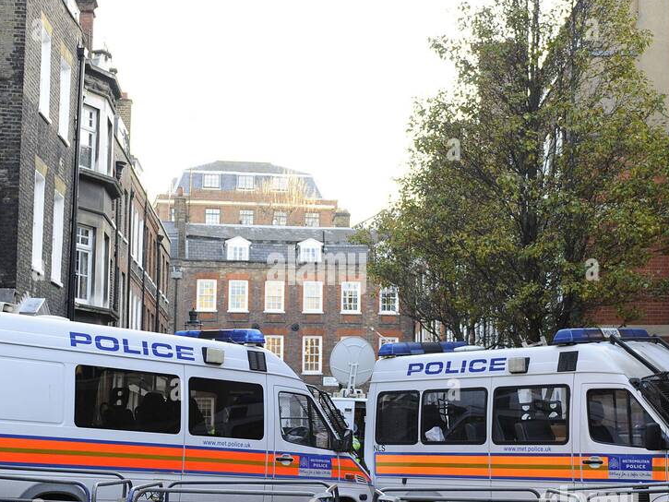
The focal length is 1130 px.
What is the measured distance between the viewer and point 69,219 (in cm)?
2628

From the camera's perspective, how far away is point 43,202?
77.9ft

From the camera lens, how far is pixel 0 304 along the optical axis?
12748mm

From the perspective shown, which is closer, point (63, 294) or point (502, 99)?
point (502, 99)

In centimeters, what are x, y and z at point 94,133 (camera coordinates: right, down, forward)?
(-618, -302, 2935)

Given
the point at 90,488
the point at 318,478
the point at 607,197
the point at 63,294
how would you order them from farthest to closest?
the point at 63,294 > the point at 607,197 > the point at 318,478 > the point at 90,488

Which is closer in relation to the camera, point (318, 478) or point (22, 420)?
point (22, 420)

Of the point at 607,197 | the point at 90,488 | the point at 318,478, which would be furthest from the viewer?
the point at 607,197

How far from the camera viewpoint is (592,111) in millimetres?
19592

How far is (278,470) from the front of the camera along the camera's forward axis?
46.5 feet

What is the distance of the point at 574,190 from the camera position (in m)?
19.7

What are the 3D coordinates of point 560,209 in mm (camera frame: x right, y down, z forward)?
(3758, -677, 19003)

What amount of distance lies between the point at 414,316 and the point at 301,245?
1442 inches

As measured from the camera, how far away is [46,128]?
23.8m

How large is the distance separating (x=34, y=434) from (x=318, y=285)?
5204cm

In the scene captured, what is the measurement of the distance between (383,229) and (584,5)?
6.54m

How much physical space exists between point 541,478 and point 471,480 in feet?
3.40

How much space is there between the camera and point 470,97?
2042 centimetres

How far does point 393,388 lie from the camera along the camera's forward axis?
50.7 ft

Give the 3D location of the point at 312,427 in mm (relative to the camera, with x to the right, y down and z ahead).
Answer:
(-287, 2292, 14620)

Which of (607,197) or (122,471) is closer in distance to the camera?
(122,471)

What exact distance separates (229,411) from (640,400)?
4863mm

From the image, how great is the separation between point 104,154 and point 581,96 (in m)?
13.5
